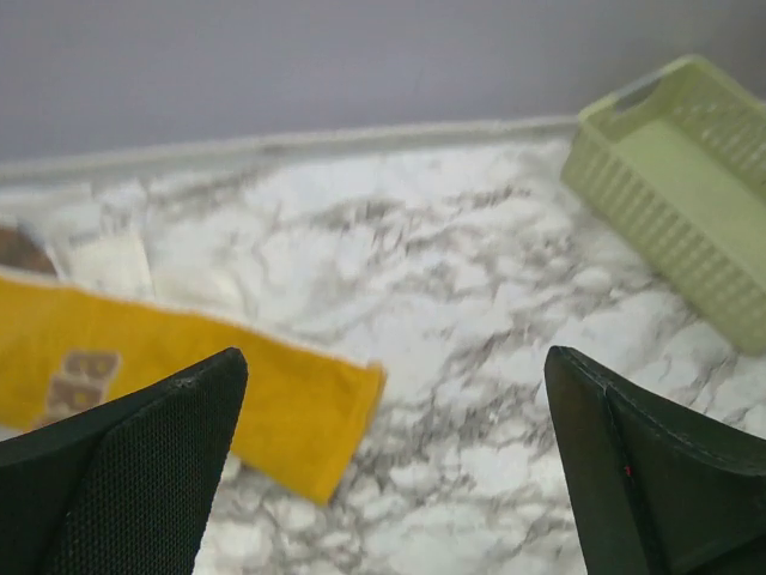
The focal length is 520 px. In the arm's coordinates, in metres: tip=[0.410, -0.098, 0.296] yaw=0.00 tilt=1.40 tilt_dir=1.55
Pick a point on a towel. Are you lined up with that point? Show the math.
Towel: pixel (32, 347)
Where the gripper would land if lowered straight down: (354, 506)
Gap right in the image ≈ -0.232 m
Gap up in the image ≈ 0.090 m
Image right, in the arm's axes = (cos(yaw), sin(yaw)) = (cos(0.00), sin(0.00)) = (1.000, 0.000)
Image up, in the arm's axes = (-sin(yaw), cos(yaw)) = (0.000, 1.000)
Move = gap right × image right + gap up × image up = -0.232 × (1.000, 0.000) + 0.090 × (0.000, 1.000) = (-0.232, 0.090) m
Target = tip + move = (0.410, -0.098) + (-0.232, 0.090) = (0.178, -0.008) m
Distance to move = √((-0.232)² + 0.090²) = 0.249 m
Lined up (within 0.02 m)? 0.249 ≥ 0.02, so no
